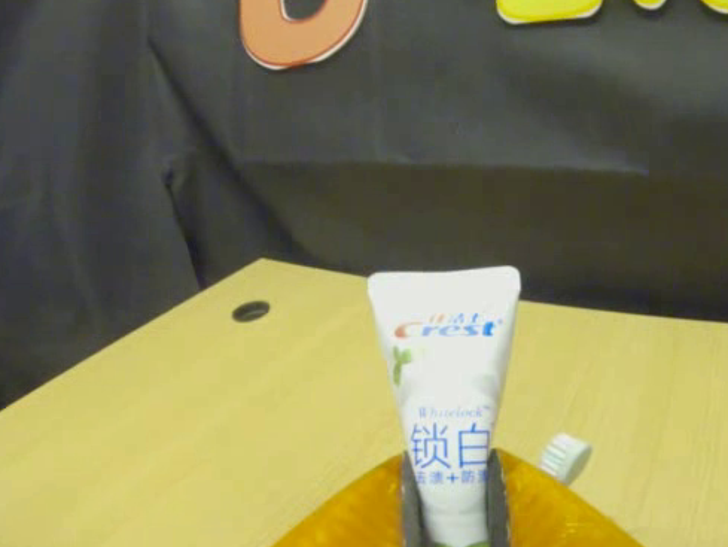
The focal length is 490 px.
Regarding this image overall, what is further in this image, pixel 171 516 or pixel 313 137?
pixel 313 137

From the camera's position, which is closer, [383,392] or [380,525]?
[380,525]

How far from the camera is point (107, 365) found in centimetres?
52.0

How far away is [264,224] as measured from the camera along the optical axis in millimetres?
800

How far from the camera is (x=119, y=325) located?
98.2 cm

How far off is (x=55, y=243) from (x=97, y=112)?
0.328m

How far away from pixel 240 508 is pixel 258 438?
0.240 ft

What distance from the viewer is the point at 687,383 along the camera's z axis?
31.5 centimetres

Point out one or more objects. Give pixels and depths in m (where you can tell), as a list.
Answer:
- toothbrush (566, 456)
- toothpaste (447, 409): 0.131 m

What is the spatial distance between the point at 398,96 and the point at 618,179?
31.2 cm

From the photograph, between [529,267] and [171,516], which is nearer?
[171,516]

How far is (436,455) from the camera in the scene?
0.124 m

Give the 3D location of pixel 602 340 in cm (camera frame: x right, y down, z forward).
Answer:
(21.6, 7.4, 39.9)

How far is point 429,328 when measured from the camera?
0.483 ft

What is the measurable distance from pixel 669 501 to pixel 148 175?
2.960 feet

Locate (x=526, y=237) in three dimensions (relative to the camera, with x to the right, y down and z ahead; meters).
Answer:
(0.204, -0.050, 0.580)

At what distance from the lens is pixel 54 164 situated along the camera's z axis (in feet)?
2.676

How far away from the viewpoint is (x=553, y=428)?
319 millimetres
